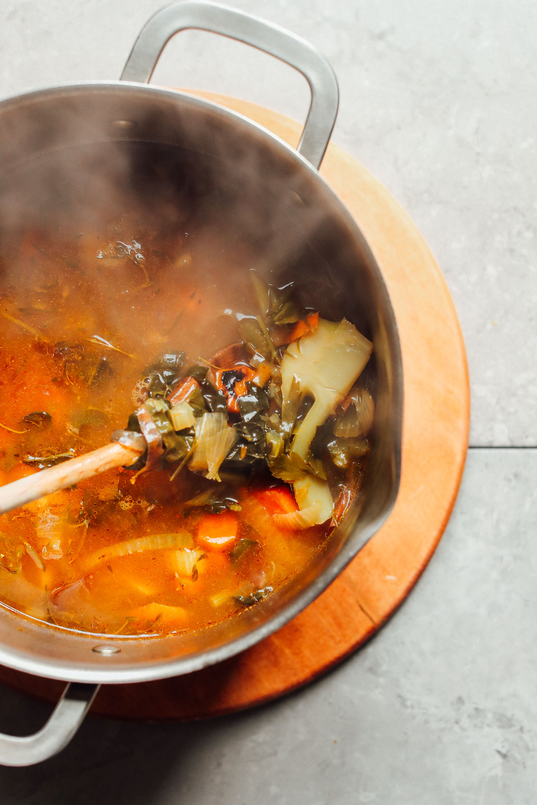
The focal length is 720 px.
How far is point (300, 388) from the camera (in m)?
0.331
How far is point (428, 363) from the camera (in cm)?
34.5
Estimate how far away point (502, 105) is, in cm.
40.8
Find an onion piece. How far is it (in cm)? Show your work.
Position in the image: (141, 547)
Opposite edges: (88, 558), (191, 535)
Size in pixels = sqrt((191 - 88)^2 + (558 - 535)^2) = 106 px
Real size: about 5.0 cm
Depth = focal length * real size / size in pixels = 720 * 5.0 / 106 = 34.0 cm
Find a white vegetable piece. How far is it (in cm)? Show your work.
Position in the image: (327, 388)
Opposite edges: (304, 507), (332, 322)
Size in pixels = sqrt((332 - 304)^2 + (507 - 322)^2) = 187 px
Real size: about 8.6 cm
Depth = focal length * real size / size in pixels = 720 * 8.6 / 187 = 33.1 cm
